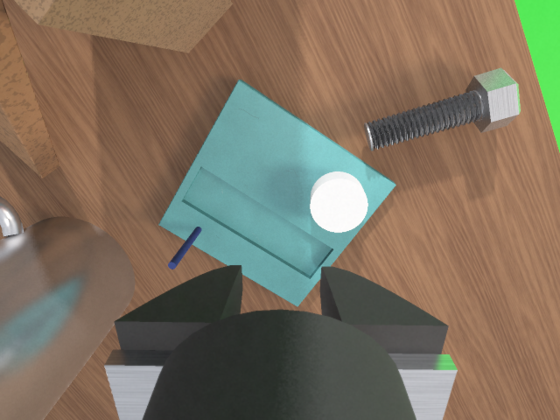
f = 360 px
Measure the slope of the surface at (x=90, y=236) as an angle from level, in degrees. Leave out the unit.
88
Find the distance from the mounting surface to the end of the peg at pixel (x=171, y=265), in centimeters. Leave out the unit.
5
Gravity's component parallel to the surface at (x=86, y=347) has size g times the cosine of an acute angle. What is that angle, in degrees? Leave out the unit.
1
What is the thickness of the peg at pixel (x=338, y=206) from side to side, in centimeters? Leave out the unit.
3
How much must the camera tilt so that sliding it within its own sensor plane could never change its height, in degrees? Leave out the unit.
21
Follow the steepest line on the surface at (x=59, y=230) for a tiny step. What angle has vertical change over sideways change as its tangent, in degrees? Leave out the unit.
88
